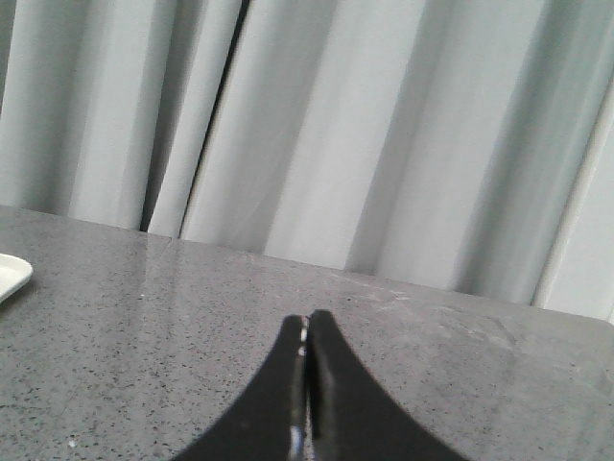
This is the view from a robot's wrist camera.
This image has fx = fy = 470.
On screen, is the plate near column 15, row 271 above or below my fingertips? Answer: The plate near column 15, row 271 appears above the fingertips in the image.
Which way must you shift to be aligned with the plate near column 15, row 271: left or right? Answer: For the plate near column 15, row 271, it's left.
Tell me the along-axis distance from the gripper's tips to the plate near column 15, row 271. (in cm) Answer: About 27.1 centimetres along the axis.
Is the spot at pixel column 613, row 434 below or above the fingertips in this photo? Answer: The spot at pixel column 613, row 434 appears below the fingertips in the photo.
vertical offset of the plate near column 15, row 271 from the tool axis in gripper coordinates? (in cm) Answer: You'd move 11.6 centimetres down.
